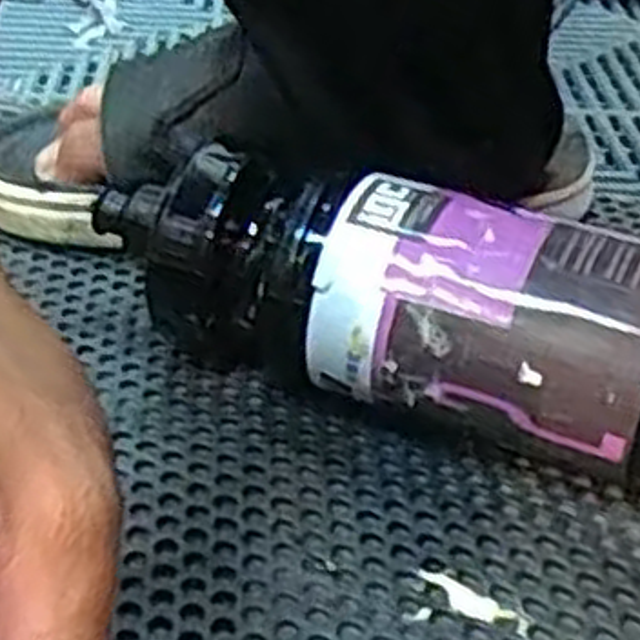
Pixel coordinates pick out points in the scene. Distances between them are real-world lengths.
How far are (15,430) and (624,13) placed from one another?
2.255 ft

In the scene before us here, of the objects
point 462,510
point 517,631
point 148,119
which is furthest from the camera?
point 148,119

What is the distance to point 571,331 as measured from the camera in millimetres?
389

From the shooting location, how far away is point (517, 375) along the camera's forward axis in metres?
0.393

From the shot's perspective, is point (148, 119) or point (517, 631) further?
point (148, 119)

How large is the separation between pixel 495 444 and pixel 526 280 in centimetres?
7.7

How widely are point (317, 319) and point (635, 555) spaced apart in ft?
0.412

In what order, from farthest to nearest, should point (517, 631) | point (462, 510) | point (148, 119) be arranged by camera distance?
point (148, 119), point (462, 510), point (517, 631)

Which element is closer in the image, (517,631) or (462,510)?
(517,631)

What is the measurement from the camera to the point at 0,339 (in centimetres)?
22.9

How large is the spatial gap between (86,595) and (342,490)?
21.0 centimetres

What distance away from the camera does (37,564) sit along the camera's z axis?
21.3 cm

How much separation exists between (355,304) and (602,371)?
81mm

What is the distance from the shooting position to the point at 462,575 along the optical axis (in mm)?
389

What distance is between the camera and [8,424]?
0.215 metres

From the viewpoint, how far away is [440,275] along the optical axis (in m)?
0.404

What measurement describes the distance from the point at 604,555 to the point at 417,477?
0.218 feet

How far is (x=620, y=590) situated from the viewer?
0.389 m

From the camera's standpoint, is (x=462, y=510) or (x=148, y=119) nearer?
(x=462, y=510)

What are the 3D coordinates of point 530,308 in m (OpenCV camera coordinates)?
(0.065, -0.004, 0.393)

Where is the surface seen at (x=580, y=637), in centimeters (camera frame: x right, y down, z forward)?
(7.6, 9.3, 37.2)

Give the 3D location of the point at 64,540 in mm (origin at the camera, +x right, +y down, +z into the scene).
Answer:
(-45, 39, 215)

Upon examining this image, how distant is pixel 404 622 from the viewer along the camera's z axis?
0.371m
